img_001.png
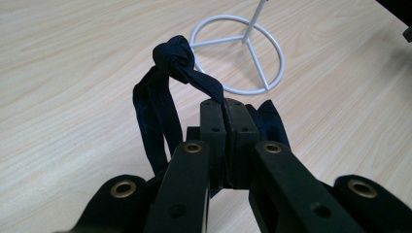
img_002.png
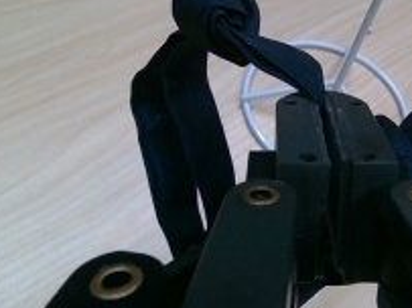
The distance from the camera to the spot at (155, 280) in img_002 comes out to 6.5cm.
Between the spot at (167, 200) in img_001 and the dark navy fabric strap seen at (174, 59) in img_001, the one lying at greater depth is the dark navy fabric strap seen at (174, 59) in img_001.
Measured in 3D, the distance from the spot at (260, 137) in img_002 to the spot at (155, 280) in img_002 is 25.6cm.
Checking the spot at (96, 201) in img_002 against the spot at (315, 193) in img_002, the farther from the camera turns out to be the spot at (96, 201) in img_002.
